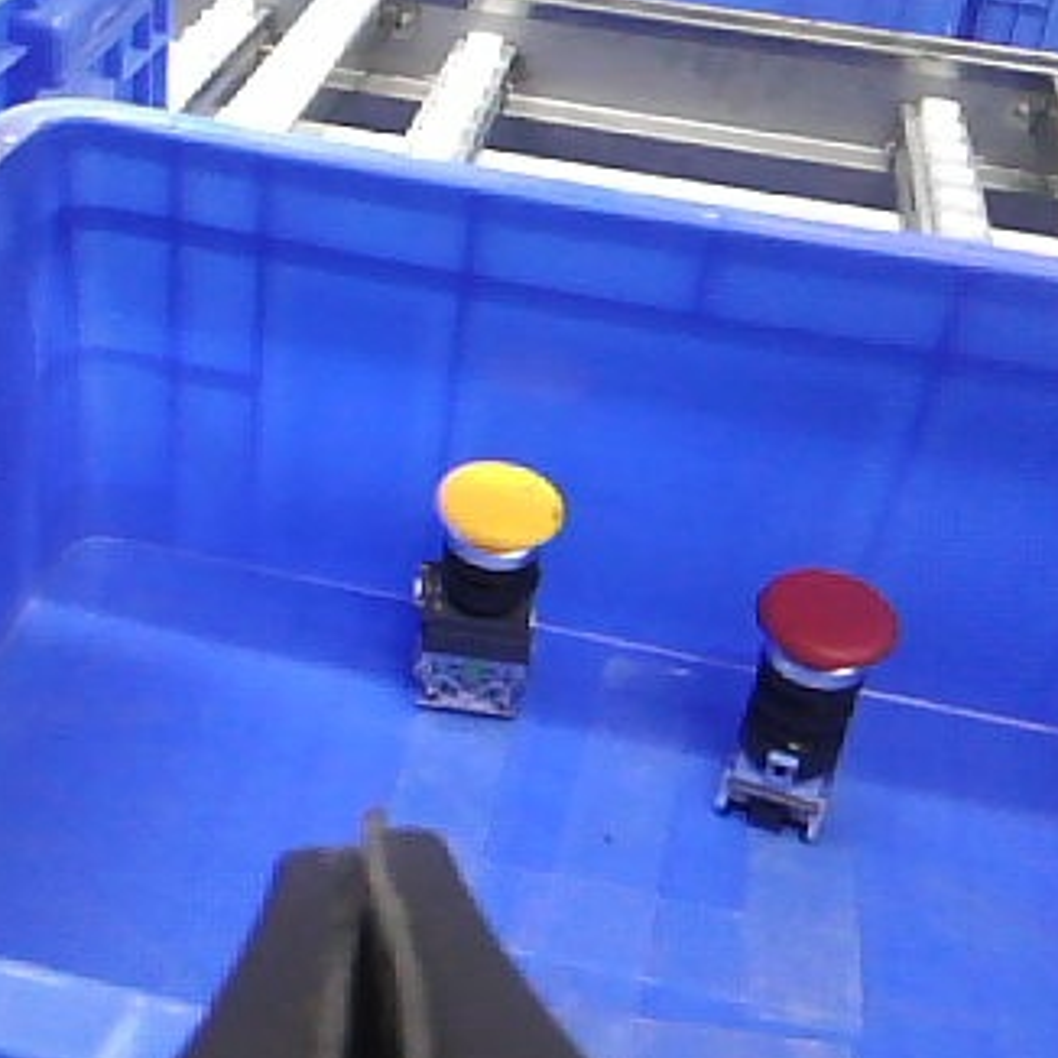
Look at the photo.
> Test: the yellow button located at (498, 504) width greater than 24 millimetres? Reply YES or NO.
YES.
